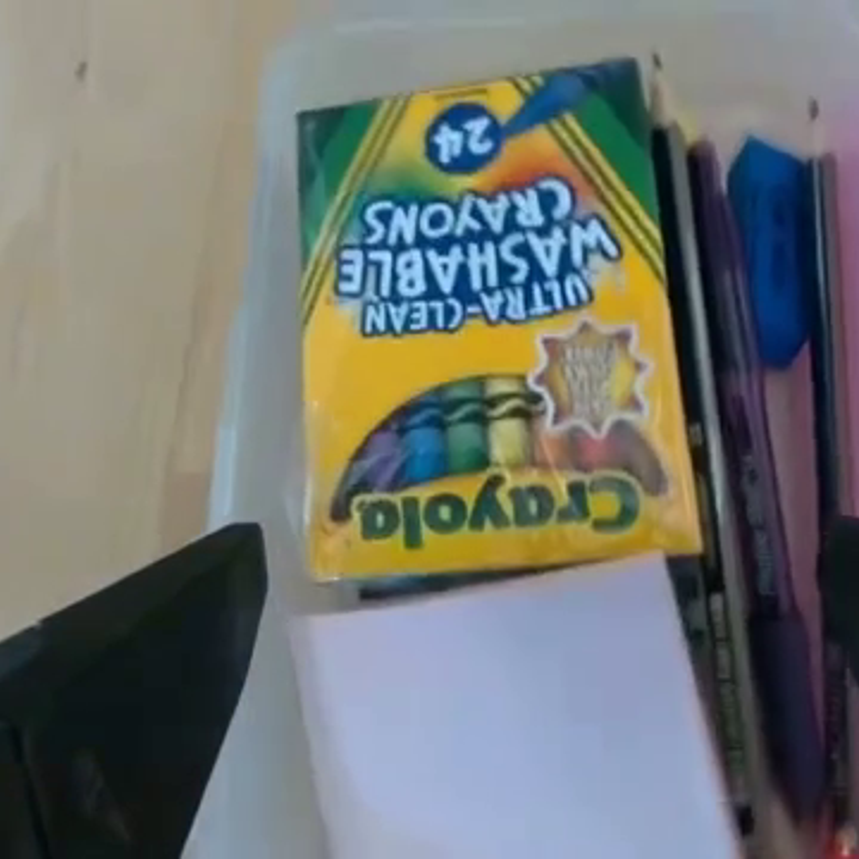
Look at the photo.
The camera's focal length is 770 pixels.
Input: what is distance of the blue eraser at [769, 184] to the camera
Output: Looks like 17.5 cm.
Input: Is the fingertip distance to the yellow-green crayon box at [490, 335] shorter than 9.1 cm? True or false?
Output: true
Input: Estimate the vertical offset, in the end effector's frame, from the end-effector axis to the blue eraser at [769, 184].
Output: It's 4.6 cm up in the gripper's frame.
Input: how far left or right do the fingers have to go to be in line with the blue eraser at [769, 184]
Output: Around 5.4 cm right.
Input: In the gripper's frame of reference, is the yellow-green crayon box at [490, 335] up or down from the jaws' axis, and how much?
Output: Go 2.1 cm up.
